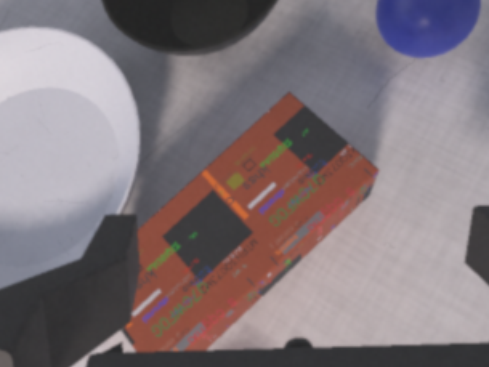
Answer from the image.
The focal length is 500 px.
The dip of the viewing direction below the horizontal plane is 73 deg.
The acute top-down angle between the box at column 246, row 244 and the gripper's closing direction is 39 deg.
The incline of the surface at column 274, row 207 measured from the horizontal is 0 deg.
